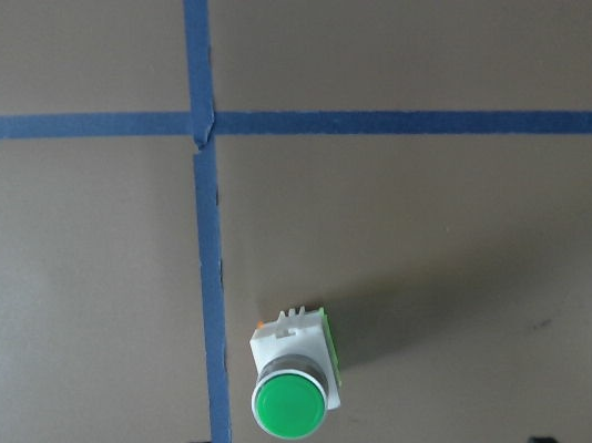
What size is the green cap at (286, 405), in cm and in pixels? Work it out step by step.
Actual size ≈ 2.4 cm
Opposite edges: (255, 405), (324, 405)
Apparent size = 324 - 255 = 69 px
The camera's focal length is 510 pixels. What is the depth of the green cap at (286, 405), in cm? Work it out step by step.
Distance from the camera = focal length × actual size / apparent size = 510 × 2.4 / 69 = 17.7 cm
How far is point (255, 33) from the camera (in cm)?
21.0
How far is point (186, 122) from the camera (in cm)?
21.7
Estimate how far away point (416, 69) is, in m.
0.21
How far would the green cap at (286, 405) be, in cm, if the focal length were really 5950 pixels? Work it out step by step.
Distance from the camera = focal length × actual size / apparent size = 5950 × 2.4 / 69 = 207.0 cm
